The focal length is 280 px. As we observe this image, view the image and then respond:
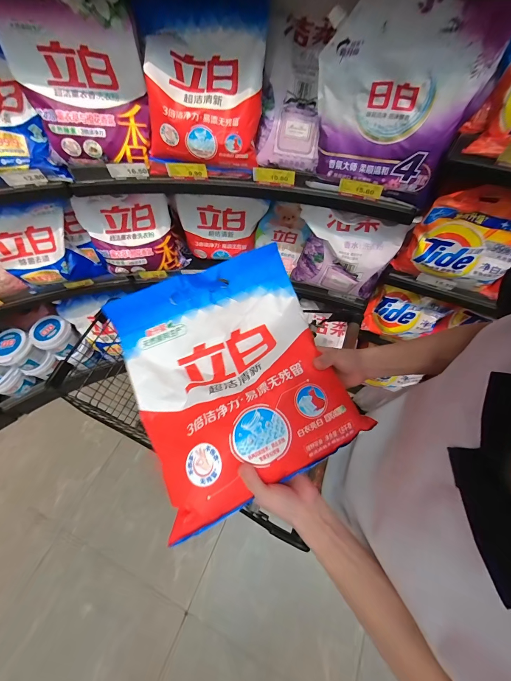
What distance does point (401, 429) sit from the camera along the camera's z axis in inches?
13.85

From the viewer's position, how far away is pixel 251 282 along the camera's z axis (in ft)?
1.535

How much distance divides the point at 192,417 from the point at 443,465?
0.938 feet

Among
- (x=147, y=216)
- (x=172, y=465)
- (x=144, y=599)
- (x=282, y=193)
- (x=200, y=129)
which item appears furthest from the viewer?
(x=144, y=599)

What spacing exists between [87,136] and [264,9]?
0.430m

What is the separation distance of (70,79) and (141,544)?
1.610 m

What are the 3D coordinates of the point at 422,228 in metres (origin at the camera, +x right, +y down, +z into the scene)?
(0.388, -0.263, 0.626)

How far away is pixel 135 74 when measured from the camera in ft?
1.756

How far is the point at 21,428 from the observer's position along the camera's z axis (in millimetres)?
1432

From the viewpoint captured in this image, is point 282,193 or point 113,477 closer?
point 282,193

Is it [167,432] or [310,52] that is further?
[310,52]

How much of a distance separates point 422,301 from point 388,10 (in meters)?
0.684

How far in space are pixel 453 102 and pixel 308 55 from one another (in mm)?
293

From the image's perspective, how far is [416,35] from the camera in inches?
15.29

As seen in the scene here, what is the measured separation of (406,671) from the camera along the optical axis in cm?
28.7

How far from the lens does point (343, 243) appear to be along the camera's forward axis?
74.2 cm

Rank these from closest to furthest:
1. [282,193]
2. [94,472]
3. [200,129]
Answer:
1. [200,129]
2. [282,193]
3. [94,472]

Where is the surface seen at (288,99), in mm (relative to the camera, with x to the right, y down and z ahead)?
(71, -505, 552)

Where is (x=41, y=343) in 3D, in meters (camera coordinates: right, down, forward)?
(-0.882, 0.001, 1.211)

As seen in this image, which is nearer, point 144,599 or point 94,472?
point 144,599

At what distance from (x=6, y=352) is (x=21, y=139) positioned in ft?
2.902

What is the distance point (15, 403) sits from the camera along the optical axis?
143.3 cm

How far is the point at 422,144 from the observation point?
48.2cm
